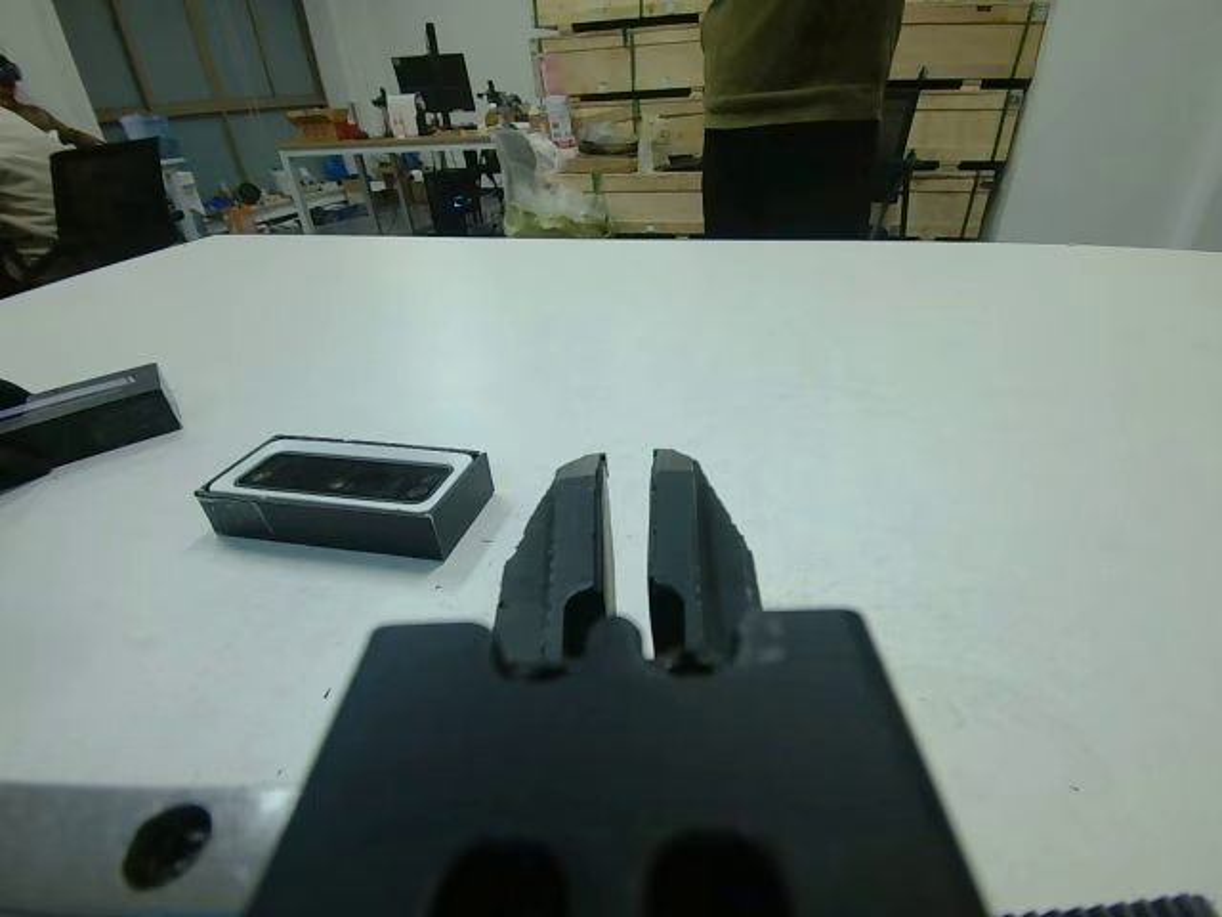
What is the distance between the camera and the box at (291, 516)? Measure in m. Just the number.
0.227

